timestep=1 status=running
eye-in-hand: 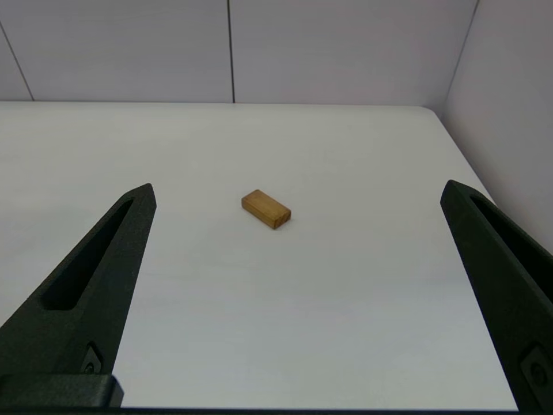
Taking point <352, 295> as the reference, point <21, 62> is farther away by 0.282 m.
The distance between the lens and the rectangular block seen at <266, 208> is 0.440 m.
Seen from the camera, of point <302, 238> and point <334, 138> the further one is point <334, 138>.
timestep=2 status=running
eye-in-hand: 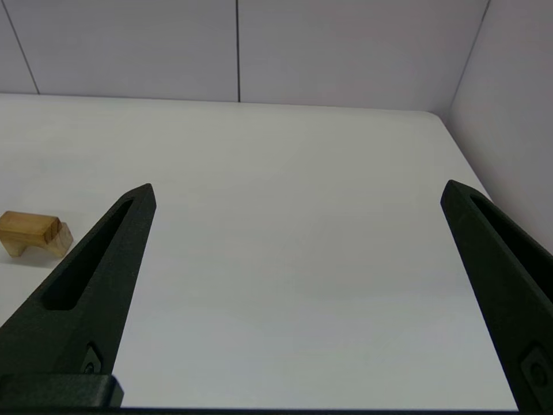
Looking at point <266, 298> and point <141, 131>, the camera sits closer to point <266, 298>.
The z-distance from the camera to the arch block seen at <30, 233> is 0.353 m.
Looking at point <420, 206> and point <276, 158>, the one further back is point <276, 158>.
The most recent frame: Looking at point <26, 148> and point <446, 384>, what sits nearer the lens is point <446, 384>.
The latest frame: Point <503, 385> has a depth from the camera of 0.302 m.
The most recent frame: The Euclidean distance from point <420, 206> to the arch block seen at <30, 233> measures 0.443 m.
